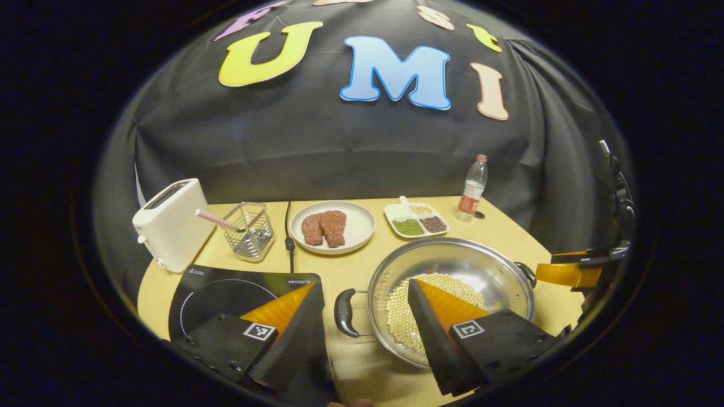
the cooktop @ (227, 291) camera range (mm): 193
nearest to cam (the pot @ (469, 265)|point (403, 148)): pot @ (469, 265)
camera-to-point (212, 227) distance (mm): 392
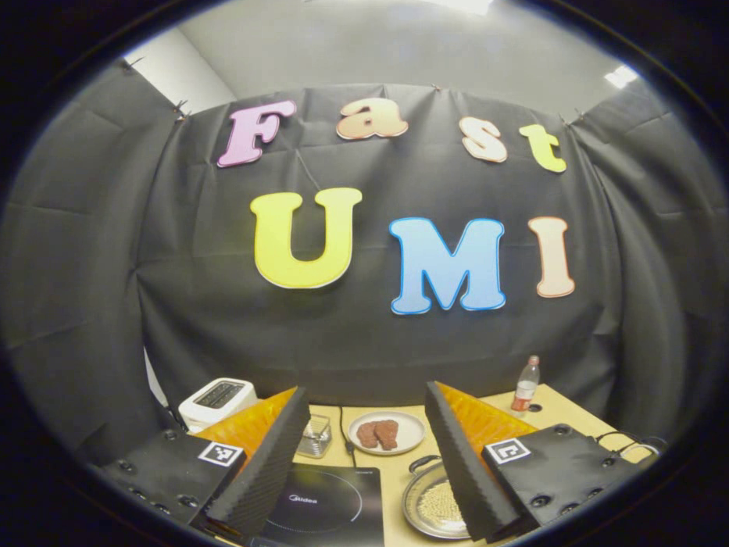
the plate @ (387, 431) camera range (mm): 563
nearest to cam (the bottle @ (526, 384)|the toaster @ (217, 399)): toaster
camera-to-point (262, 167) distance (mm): 743
